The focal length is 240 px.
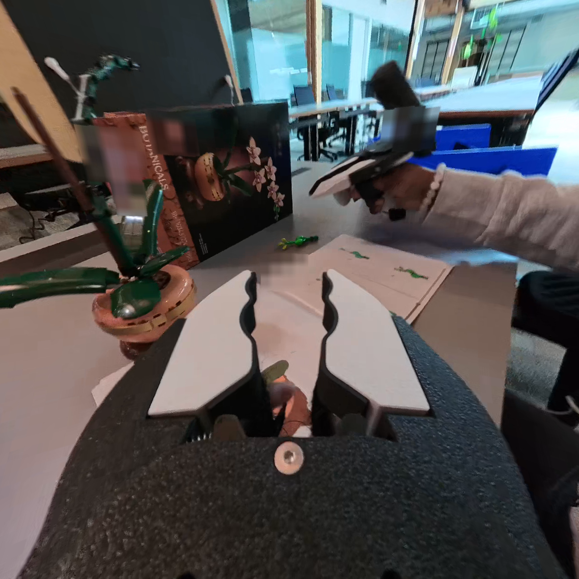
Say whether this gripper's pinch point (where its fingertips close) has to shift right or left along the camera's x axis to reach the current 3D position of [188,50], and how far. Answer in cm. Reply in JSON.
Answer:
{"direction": "left", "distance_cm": 16.0}

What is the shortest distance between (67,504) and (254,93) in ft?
19.003

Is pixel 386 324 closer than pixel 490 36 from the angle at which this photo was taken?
Yes

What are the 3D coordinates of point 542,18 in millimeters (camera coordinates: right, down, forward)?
(4231, -4534, 4069)

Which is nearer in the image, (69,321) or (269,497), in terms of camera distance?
(269,497)

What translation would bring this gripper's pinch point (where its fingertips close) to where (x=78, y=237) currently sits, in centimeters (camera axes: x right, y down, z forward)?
(-42.5, -9.6, 34.4)

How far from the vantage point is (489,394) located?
0.190m

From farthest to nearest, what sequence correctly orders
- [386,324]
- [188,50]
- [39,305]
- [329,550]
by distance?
[188,50], [39,305], [386,324], [329,550]

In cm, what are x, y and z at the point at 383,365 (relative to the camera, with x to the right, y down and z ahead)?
(2.8, 2.3, 7.3)

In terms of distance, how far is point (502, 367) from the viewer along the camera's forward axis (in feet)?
0.680

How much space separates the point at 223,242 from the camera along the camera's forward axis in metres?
0.401

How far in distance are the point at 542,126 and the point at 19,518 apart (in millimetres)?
6621

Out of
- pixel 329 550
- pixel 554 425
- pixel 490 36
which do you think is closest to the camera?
pixel 329 550

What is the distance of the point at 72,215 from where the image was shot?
2050 millimetres

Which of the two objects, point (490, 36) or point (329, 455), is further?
point (490, 36)

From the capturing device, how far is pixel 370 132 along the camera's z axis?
463.5cm

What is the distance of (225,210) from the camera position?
1.243 ft

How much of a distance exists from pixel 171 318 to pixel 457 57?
7381 mm

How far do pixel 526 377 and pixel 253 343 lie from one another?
1286 millimetres

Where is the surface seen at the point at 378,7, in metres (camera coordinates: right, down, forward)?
(1.830, -5.760, 4.971)

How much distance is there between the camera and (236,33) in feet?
13.693

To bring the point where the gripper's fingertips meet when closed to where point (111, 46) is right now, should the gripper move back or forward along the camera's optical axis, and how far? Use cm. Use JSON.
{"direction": "forward", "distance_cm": 17.1}

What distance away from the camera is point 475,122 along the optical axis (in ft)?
4.873

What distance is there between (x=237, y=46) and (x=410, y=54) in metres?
3.211

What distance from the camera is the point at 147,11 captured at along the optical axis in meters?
0.338

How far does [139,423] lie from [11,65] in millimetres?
427

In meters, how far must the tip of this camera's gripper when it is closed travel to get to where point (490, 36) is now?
7.394
